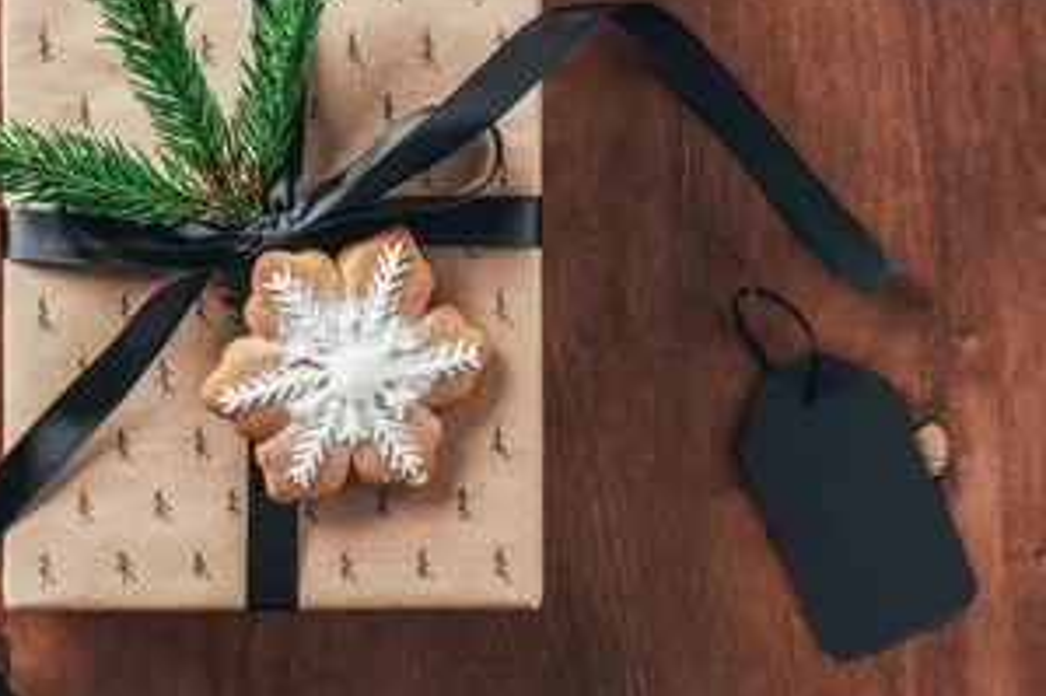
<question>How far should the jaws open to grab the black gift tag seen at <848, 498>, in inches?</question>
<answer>Something like 1.8 in.</answer>
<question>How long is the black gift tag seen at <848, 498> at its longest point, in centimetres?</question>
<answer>It's 10.7 cm long.</answer>
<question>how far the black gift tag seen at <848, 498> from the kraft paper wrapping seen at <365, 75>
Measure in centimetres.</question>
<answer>It's about 19.4 cm.</answer>
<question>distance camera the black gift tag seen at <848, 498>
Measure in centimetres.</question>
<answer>Maybe 83.9 cm.</answer>
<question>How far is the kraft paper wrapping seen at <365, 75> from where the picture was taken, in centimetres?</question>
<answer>I'd estimate 76.6 cm.</answer>
